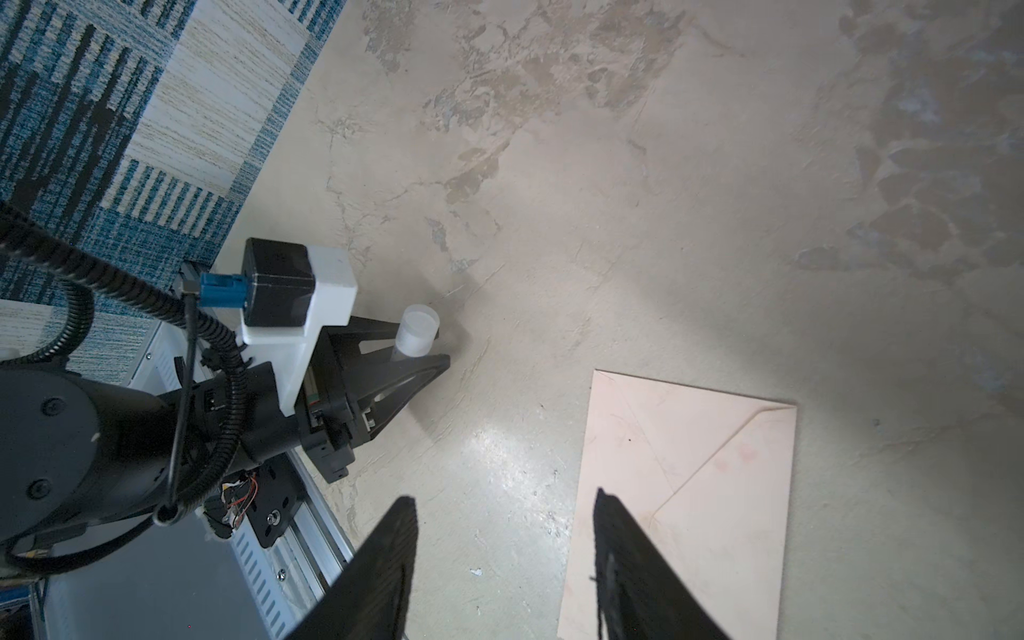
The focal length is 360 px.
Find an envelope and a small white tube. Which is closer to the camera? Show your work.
Envelope: at (684, 449), depth ≈ 21.7 cm
Small white tube: at (417, 327), depth ≈ 25.1 cm
Depths: 21.7 < 25.1
Answer: envelope
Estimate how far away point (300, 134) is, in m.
0.46
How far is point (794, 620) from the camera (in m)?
0.19
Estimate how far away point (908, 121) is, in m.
0.20
